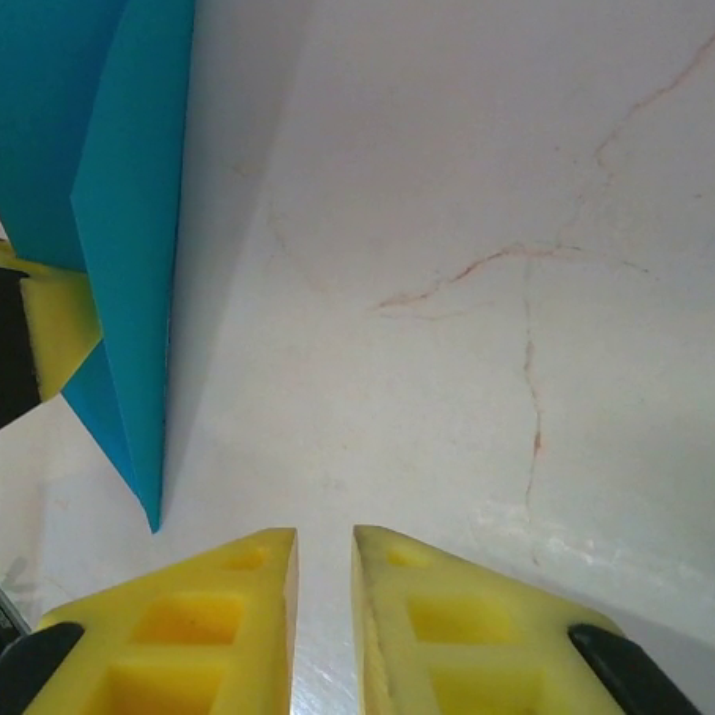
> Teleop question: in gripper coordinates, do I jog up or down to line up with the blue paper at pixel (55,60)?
up
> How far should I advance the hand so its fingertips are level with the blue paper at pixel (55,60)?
about 11.4 centimetres
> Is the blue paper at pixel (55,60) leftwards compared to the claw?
yes
